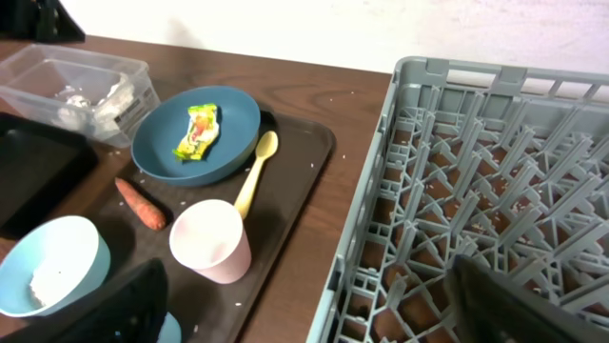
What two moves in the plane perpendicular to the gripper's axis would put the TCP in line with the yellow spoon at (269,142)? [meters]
Move the gripper 0.053 meters to the left and 0.093 meters down.
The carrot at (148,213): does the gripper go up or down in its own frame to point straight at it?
For pointing at the carrot at (148,213), the required vertical shift in the gripper's own frame is down.
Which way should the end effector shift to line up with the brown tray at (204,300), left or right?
For the brown tray at (204,300), it's left.
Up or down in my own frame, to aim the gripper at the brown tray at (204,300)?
In the tool frame, the vertical direction toward the brown tray at (204,300) is down.
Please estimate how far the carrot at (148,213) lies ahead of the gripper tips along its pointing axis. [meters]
Roughly 0.277 meters ahead of the tips.
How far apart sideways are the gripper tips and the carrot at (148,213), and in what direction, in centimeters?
Looks like 20.6 centimeters to the left.
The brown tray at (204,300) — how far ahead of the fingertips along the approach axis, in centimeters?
That'd be 19.0 centimeters.
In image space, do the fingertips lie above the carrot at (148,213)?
No.
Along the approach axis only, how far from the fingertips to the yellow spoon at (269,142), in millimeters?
The yellow spoon at (269,142): 392 millimeters.
